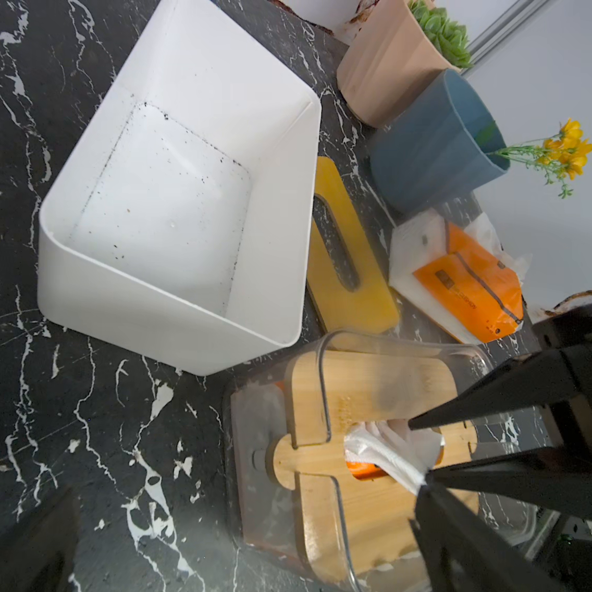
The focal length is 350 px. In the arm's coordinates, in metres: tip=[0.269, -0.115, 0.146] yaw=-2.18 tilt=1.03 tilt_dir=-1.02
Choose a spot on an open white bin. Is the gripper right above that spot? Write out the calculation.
Open white bin: at (176, 335)
Going straight down, the gripper lands at: (120, 491)
Offset right in the picture ≈ 0.004 m
Offset up in the picture ≈ 0.071 m
Picture right, in the arm's axes = (cos(yaw), sin(yaw)) = (cos(-2.18), sin(-2.18)) = (-0.572, -0.820)
Picture up, in the arm's axes = (-sin(yaw), cos(yaw)) = (0.820, -0.572)
Move = offset right × picture right + offset up × picture up = 0.004 × (-0.572, -0.820) + 0.071 × (0.820, -0.572) = (0.056, -0.044) m
New position = tip + move = (0.269, -0.115) + (0.056, -0.044) = (0.325, -0.159) m
Length of the move = √(0.056² + (-0.044)²) = 0.071 m
Lined up (within 0.02 m)? 0.071 ≥ 0.02, so no
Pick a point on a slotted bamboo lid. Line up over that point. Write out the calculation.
Slotted bamboo lid: at (315, 390)
Going straight down, the gripper lands at: (120, 491)
Offset right in the picture ≈ 0.073 m
Offset up in the picture ≈ 0.046 m
Picture right, in the arm's axes = (cos(yaw), sin(yaw)) = (cos(-2.18), sin(-2.18)) = (-0.572, -0.820)
Picture up, in the arm's axes = (-sin(yaw), cos(yaw)) = (0.820, -0.572)
Move = offset right × picture right + offset up × picture up = 0.073 × (-0.572, -0.820) + 0.046 × (0.820, -0.572) = (-0.004, -0.086) m
New position = tip + move = (0.269, -0.115) + (-0.004, -0.086) = (0.265, -0.201) m
Length of the move = √((-0.004)² + (-0.086)²) = 0.086 m
Lined up to begin with (within 0.02 m)? 0.086 ≥ 0.02, so no
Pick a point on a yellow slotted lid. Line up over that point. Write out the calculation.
Yellow slotted lid: at (348, 259)
Going straight down, the gripper lands at: (120, 491)
Offset right in the picture ≈ 0.214 m
Offset up in the picture ≈ 0.211 m
Picture right, in the arm's axes = (cos(yaw), sin(yaw)) = (cos(-2.18), sin(-2.18)) = (-0.572, -0.820)
Picture up, in the arm's axes = (-sin(yaw), cos(yaw)) = (0.820, -0.572)
Move = offset right × picture right + offset up × picture up = 0.214 × (-0.572, -0.820) + 0.211 × (0.820, -0.572) = (0.051, -0.296) m
New position = tip + move = (0.269, -0.115) + (0.051, -0.296) = (0.320, -0.411) m
Length of the move = √(0.051² + (-0.296)²) = 0.300 m
Lined up to begin with (within 0.02 m)? 0.300 ≥ 0.02, so no
